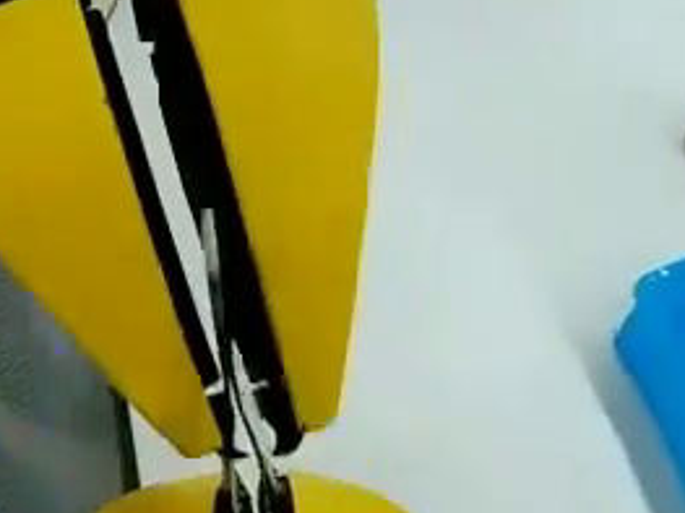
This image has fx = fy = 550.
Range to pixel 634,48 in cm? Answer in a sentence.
Its depth is about 54.7 centimeters.
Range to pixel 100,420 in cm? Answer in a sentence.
Its depth is about 27.8 centimeters.
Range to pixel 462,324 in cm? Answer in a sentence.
Its depth is about 31.5 centimeters.
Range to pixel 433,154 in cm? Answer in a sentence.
Its depth is about 41.0 centimeters.
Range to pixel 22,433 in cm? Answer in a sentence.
Its depth is about 22.9 centimeters.
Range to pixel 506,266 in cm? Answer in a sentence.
Its depth is about 34.3 centimeters.
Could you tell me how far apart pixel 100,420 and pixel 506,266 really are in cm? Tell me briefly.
approx 26.1 centimeters
